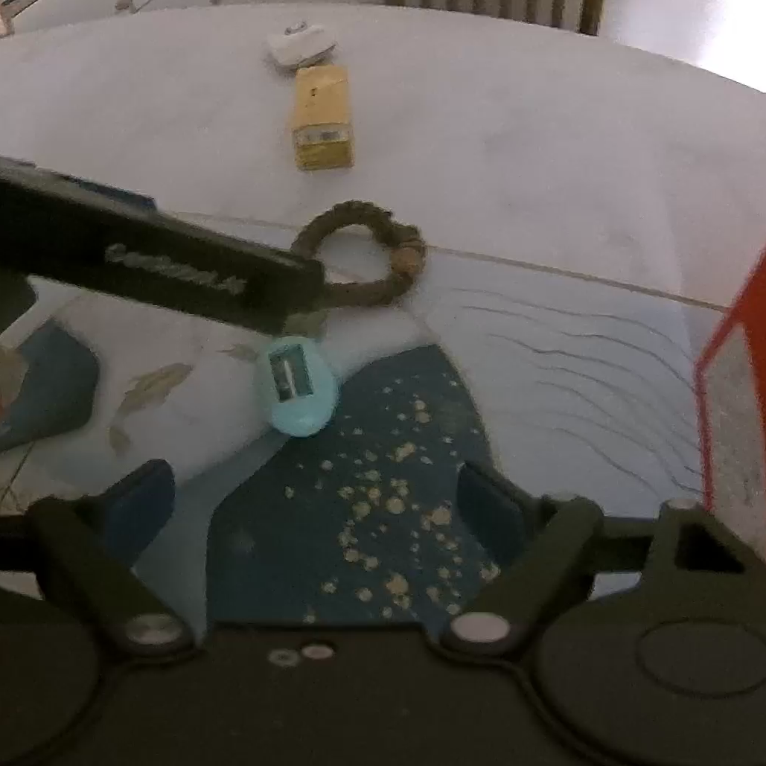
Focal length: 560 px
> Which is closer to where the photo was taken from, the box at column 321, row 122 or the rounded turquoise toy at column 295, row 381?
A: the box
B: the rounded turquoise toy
B: the rounded turquoise toy
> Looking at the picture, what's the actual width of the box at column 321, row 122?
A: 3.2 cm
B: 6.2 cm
A: 3.2 cm
